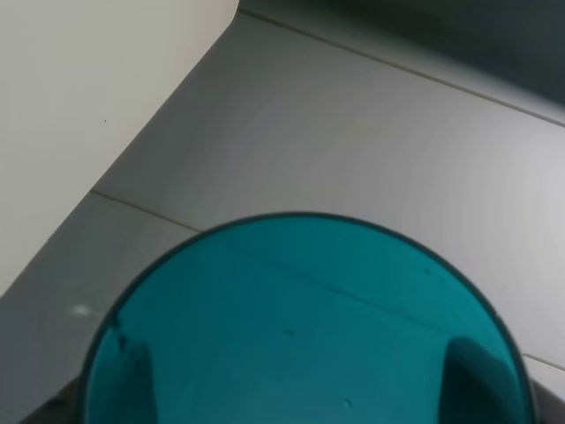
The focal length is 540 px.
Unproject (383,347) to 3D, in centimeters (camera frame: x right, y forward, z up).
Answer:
(2.4, 12.8, -3.2)

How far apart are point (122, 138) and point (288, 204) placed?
0.202 m

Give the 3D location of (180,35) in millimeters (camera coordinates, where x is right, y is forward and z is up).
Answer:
(-85, 443, 145)

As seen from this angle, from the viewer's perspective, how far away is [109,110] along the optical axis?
376mm

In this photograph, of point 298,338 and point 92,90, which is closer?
point 298,338

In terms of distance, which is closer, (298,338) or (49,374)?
(298,338)

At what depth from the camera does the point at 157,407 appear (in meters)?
0.115

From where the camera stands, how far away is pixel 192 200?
0.546 meters

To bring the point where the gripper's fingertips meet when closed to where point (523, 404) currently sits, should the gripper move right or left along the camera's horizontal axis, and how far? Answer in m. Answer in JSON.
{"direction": "right", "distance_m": 0.035}

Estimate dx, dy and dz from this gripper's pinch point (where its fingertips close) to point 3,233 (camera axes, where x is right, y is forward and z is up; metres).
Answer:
(-0.163, 0.190, 0.018)

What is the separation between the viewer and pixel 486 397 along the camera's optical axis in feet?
0.322

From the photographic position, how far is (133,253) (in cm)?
50.4

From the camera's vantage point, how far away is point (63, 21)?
0.953 ft

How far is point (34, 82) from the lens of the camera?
287 millimetres

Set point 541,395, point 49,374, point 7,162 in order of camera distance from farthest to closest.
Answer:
point 49,374 → point 7,162 → point 541,395

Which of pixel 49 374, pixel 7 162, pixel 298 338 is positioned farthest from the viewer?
pixel 49 374

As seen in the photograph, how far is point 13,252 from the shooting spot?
0.326 metres

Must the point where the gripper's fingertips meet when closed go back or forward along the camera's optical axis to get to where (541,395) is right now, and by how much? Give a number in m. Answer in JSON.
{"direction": "back", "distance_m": 0.032}

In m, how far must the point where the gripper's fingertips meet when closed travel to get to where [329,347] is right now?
0.014

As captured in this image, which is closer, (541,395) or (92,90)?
(541,395)

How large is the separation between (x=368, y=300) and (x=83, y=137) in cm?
28.4

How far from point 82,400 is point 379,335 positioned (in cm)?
6.8

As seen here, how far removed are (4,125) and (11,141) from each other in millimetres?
12

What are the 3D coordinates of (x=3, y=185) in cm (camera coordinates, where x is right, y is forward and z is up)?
(-15.2, 29.5, 1.5)

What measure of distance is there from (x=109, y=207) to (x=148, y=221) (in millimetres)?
40

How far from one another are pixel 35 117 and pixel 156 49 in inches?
5.42

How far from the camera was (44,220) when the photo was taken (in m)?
0.348
